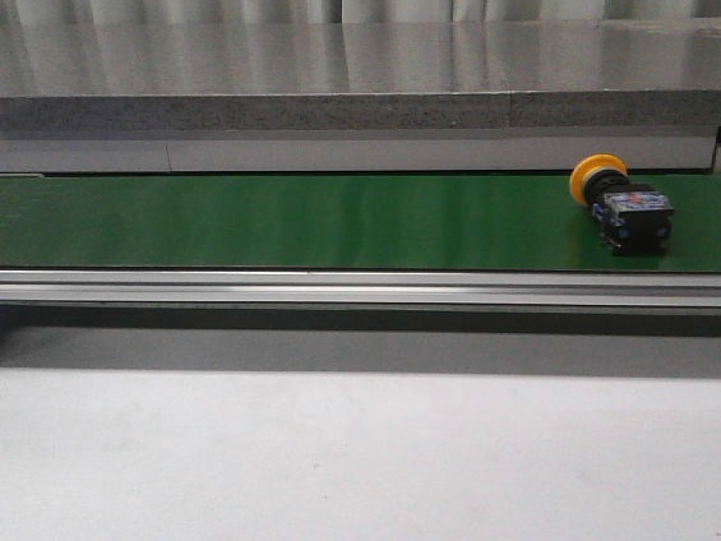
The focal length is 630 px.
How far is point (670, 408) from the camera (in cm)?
34.3
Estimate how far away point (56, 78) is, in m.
1.30
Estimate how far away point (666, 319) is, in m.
0.42
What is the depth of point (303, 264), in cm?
36.3
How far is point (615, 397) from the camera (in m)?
0.35
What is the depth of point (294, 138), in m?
0.69
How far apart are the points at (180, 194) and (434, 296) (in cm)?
21.7
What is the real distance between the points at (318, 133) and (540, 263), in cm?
39.3
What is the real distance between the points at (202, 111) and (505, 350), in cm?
43.4
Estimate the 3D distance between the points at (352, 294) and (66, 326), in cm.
21.3
